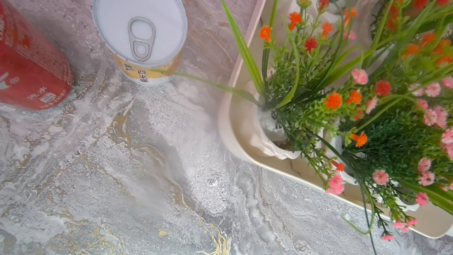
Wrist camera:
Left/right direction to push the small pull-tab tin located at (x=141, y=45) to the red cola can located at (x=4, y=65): left.
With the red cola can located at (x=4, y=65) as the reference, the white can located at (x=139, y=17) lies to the right in the picture.
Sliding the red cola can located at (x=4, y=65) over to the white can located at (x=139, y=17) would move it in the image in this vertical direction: up.
